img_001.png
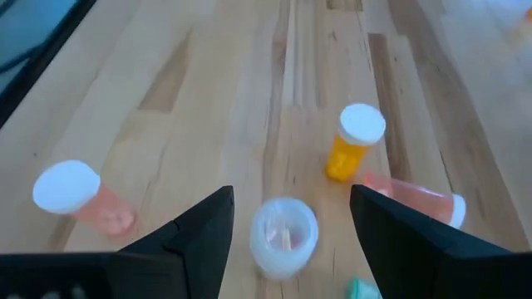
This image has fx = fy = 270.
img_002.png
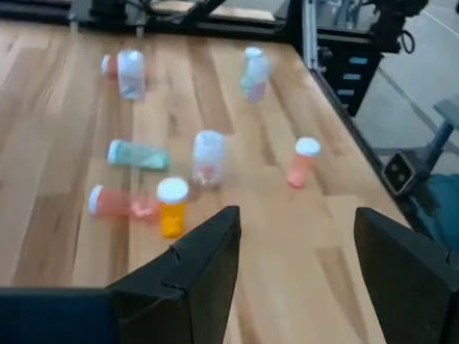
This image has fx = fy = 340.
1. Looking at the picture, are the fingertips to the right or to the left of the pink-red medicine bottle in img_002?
left
